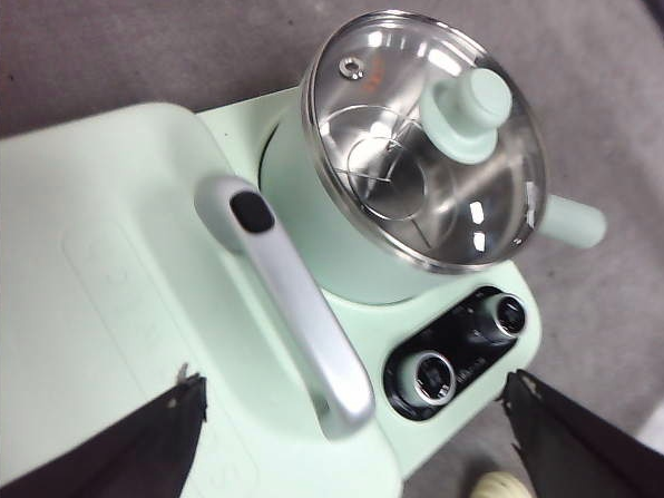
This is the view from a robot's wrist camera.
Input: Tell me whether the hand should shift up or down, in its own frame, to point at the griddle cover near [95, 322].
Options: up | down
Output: down
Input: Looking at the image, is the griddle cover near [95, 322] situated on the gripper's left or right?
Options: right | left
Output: left
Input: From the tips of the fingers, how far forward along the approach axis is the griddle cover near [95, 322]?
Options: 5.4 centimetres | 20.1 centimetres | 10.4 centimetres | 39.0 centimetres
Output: 10.4 centimetres
